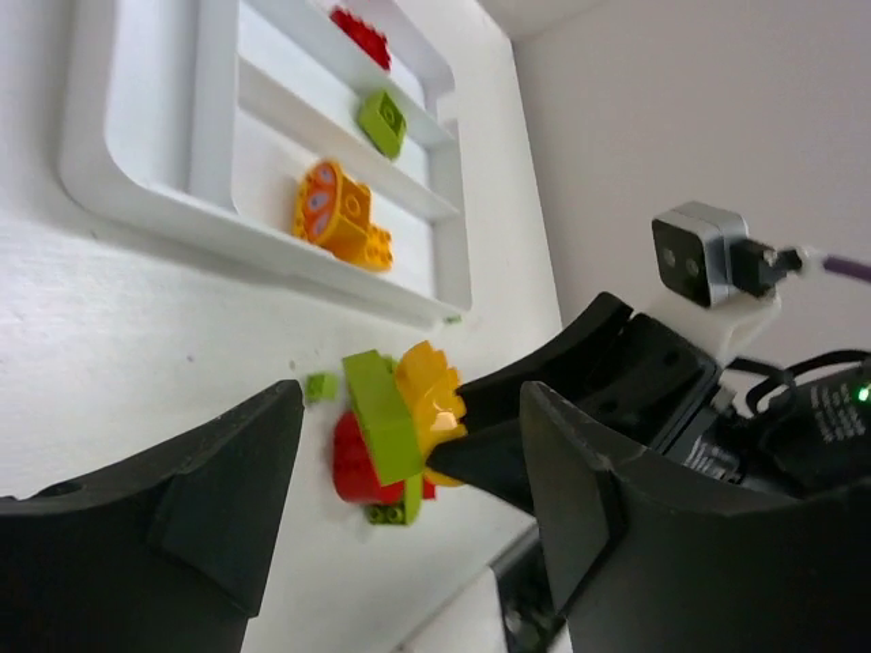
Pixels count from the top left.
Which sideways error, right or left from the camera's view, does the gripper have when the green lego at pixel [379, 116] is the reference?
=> right
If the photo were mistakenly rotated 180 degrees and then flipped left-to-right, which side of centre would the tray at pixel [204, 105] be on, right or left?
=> left
